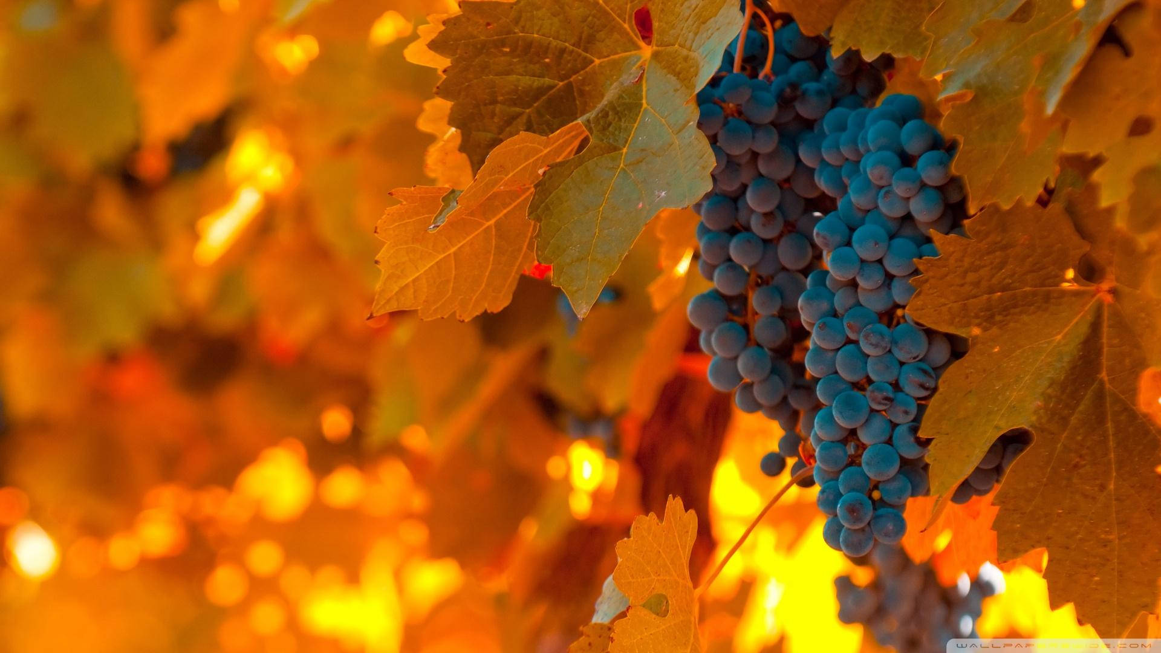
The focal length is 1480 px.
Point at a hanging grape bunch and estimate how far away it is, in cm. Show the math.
Position in the image: (769, 216)
Opposite edges: (762, 467), (783, 17)
Span in the image = √((783 − 762)² + (467 − 17)²) = 450 px
True span ≈ 16.4 cm
Distance from the camera = focal length × true span ÷ span in the image = 1480 × 16.4 ÷ 450 = 53.9 cm
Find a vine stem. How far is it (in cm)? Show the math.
Position in the image: (751, 529)
Opposite edges: (695, 595), (812, 465)
Span in the image = √((812 − 695)² + (595 − 465)²) = 175 px
True span ≈ 6.3 cm
Distance from the camera = focal length × true span ÷ span in the image = 1480 × 6.3 ÷ 175 = 53.3 cm
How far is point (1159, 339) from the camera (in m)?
0.453
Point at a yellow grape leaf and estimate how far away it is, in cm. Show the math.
Position in the image: (467, 234)
Opposite edges: (372, 312), (578, 124)
Span in the image = √((578 − 372)² + (312 − 124)²) = 279 px
True span ≈ 9.5 cm
Distance from the camera = focal length × true span ÷ span in the image = 1480 × 9.5 ÷ 279 = 50.4 cm
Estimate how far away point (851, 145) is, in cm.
50.6
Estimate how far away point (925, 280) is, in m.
0.476
